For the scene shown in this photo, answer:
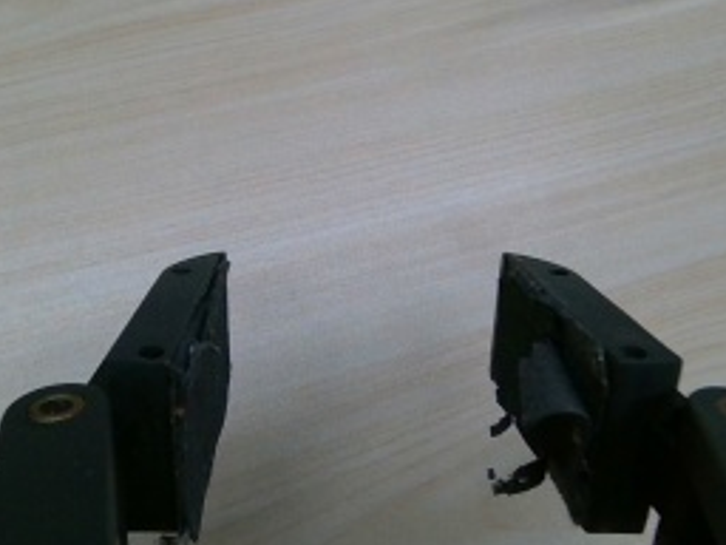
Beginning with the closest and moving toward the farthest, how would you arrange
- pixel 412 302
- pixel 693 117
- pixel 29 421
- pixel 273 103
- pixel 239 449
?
pixel 29 421 < pixel 239 449 < pixel 412 302 < pixel 273 103 < pixel 693 117

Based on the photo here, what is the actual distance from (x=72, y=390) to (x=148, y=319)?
1.4 centimetres

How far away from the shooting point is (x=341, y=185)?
0.523ft

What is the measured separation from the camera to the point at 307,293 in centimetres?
14.4

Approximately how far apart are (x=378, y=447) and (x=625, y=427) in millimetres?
64

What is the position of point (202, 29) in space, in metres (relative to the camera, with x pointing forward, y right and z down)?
(0.177, -0.047, -0.071)

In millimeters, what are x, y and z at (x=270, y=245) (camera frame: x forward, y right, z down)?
(148, -23, -7)

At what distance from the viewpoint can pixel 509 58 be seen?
7.45 inches

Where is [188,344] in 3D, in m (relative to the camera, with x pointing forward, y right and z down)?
(0.077, -0.022, 0.009)

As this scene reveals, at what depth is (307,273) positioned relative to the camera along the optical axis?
0.480 ft

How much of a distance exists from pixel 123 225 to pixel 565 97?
130 mm

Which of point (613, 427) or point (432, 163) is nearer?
point (613, 427)

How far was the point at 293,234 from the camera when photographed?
0.151 metres

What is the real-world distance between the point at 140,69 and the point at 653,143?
0.147 metres

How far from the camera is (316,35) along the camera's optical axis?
0.182m

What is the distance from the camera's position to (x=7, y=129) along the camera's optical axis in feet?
0.498

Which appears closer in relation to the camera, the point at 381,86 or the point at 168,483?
the point at 168,483

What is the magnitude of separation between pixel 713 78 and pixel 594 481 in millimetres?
167

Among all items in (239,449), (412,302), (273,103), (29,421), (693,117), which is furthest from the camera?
(693,117)

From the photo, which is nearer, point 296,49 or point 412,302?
point 412,302

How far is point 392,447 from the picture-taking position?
131mm

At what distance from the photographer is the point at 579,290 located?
0.092 meters
